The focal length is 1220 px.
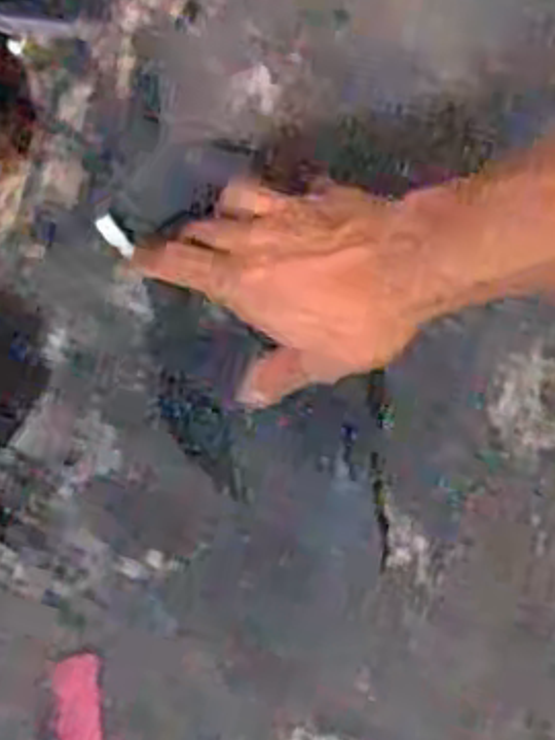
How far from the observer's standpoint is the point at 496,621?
71.0 centimetres

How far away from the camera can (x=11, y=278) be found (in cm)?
68.7

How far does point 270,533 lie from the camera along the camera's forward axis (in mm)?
702

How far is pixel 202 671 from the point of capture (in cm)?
68.6

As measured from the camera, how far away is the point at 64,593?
26.65 inches

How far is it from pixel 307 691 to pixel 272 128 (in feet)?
1.05

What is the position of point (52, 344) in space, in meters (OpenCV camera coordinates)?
(-0.129, -0.015, 0.689)

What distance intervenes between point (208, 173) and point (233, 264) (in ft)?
0.48

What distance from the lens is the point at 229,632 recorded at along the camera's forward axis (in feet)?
2.27

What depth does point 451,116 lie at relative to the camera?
0.74 m

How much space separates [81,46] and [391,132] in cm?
19.7

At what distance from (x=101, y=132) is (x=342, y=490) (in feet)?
0.82

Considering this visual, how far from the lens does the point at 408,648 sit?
70.4 centimetres

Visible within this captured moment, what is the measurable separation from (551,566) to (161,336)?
253mm

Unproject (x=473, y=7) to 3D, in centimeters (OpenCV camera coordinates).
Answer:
(12.3, -22.7, 75.5)

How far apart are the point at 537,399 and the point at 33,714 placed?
0.33 meters

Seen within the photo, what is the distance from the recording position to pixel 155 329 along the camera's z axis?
703mm

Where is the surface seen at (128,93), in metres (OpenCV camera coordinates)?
(-0.088, -0.163, 0.702)
